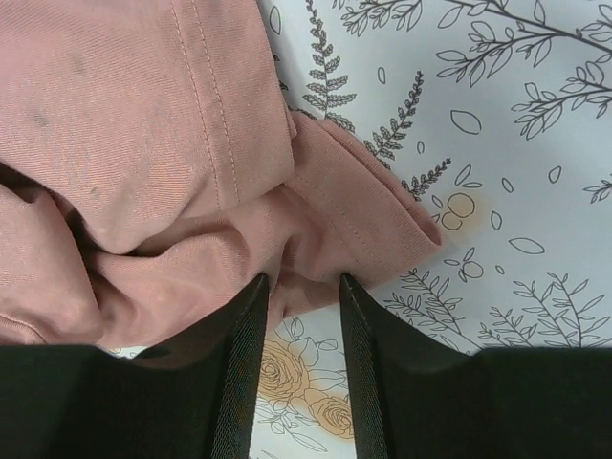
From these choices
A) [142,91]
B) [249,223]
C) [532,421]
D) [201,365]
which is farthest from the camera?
[249,223]

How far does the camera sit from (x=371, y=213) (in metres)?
0.131

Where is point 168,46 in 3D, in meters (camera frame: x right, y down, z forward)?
(-0.041, -0.056, 0.110)

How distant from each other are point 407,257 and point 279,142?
0.194 ft

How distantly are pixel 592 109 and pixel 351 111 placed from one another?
2.67 inches

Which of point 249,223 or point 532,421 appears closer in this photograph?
point 532,421

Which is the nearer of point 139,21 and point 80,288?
point 139,21

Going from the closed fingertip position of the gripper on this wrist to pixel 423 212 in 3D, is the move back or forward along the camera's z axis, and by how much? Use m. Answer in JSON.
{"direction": "back", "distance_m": 0.021}

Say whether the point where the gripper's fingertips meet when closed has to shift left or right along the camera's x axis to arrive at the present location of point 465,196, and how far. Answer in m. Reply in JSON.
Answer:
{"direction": "right", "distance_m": 0.053}

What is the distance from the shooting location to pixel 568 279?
0.396 ft

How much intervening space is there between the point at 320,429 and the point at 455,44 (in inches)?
7.17

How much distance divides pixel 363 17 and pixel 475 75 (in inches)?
1.48

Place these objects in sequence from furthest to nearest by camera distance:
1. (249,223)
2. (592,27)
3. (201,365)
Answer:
(249,223)
(592,27)
(201,365)

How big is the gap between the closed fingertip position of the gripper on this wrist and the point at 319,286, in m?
0.008

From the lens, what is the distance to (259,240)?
5.52 inches

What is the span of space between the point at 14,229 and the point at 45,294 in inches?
1.22

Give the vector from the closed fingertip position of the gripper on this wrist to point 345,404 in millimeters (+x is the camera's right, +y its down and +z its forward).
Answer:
(20, 64, 31)

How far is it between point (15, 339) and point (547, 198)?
0.210m

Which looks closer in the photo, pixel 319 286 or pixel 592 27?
pixel 592 27

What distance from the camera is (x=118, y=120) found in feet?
0.396

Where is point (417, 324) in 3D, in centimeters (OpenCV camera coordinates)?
(4.4, 3.6, 14.8)

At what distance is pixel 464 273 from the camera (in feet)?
0.435

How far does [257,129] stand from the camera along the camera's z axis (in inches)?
4.69

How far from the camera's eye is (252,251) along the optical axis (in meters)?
0.144

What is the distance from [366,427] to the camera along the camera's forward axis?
0.263ft

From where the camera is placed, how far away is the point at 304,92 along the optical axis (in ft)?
0.421

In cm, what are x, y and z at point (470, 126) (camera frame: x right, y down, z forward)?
(5.0, -3.3, 11.4)
